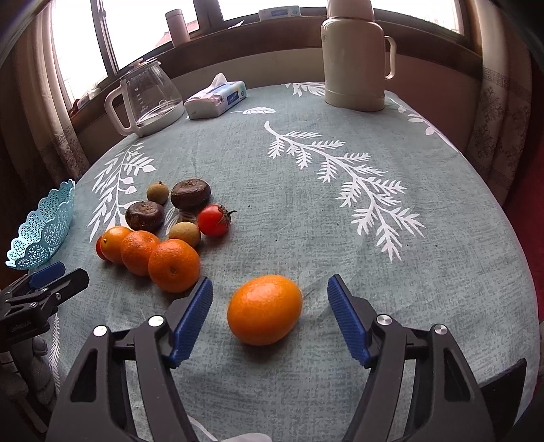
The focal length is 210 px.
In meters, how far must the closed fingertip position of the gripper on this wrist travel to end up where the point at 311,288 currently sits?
0.027

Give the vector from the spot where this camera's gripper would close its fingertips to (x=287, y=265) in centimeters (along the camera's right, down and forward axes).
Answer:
(1.2, -0.7, 2.0)

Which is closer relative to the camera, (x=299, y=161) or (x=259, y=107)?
(x=299, y=161)

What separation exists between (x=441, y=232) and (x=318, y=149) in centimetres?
16.9

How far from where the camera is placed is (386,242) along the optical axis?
144mm

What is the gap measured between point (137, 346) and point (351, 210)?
17.5 cm

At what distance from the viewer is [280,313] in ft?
0.326

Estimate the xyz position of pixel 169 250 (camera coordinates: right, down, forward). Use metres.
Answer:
(-0.070, 0.018, 0.133)

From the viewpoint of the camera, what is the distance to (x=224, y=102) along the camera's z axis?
15.24 inches

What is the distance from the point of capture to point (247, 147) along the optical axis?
0.269 m

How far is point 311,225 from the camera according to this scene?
6.58 inches

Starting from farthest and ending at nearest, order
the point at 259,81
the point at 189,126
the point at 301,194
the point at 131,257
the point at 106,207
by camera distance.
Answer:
the point at 259,81 > the point at 189,126 > the point at 106,207 > the point at 301,194 > the point at 131,257

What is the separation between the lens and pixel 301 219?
17.4 centimetres

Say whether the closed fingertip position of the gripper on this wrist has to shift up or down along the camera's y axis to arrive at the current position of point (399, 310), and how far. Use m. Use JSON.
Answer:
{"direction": "down", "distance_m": 0.020}

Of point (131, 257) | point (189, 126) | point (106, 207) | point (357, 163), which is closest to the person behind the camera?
point (131, 257)

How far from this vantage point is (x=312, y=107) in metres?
0.338

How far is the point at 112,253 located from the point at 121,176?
0.232 m

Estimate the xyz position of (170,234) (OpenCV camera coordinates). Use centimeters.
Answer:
(-8.5, 0.8, 16.4)

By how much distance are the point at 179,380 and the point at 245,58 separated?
0.748 metres

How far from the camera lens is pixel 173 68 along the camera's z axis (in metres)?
0.531

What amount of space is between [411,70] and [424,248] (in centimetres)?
69.5

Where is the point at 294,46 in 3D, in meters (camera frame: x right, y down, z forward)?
(0.075, -0.543, 0.462)

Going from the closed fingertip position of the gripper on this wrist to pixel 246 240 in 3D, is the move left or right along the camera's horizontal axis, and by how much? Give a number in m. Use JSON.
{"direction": "left", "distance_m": 0.020}

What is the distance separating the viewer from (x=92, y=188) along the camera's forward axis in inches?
12.14

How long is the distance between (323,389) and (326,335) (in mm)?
34

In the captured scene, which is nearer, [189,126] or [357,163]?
[357,163]

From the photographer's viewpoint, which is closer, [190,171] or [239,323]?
[239,323]
